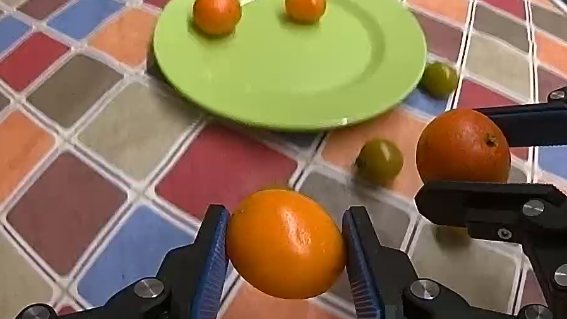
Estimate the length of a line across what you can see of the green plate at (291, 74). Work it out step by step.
Actual size ≈ 21.6 cm
Opposite edges: (153, 32), (427, 61)
Size in pixels = √((427 − 153)² + (61 − 32)²) = 276 px
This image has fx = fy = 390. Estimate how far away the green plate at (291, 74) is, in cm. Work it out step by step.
Depth = focal length × actual size / size in pixels = 390 × 21.6 / 276 = 30.5 cm
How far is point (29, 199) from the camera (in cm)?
20.9
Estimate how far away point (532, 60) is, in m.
0.336
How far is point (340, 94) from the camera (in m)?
0.266
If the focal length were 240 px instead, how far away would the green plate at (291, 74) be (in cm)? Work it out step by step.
Depth = focal length × actual size / size in pixels = 240 × 21.6 / 276 = 18.8 cm
